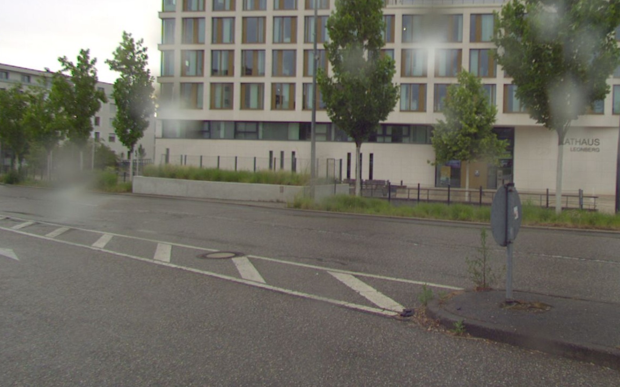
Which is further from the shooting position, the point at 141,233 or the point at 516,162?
the point at 516,162

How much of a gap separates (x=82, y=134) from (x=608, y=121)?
4204 cm

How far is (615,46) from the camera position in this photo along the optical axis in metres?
14.0

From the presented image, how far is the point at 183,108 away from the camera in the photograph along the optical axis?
5668cm

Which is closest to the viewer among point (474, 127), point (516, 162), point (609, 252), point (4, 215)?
point (609, 252)

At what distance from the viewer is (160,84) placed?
187ft

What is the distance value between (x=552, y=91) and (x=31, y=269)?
12.4 metres

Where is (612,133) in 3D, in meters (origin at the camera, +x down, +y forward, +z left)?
(-5.28, 45.72, -27.52)

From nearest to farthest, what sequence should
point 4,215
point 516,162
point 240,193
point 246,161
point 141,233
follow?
1. point 141,233
2. point 4,215
3. point 240,193
4. point 516,162
5. point 246,161

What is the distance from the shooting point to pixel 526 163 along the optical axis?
49411 mm

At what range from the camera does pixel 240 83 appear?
54.6 metres

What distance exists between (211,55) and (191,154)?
10.1 meters

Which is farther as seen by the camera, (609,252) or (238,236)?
(238,236)

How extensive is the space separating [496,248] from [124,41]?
2246 centimetres

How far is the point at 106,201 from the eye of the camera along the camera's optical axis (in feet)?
74.3

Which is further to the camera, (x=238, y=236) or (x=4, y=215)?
(x=4, y=215)

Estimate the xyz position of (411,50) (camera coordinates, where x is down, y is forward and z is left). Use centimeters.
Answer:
(-1334, 4985, -969)

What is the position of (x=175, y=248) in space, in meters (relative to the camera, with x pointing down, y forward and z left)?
(0.94, 10.08, 2.37)

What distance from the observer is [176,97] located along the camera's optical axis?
56.6m

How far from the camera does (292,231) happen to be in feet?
41.1

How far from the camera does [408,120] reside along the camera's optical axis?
50.3m

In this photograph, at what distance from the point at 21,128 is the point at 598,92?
119 ft

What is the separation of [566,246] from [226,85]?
49.2 meters
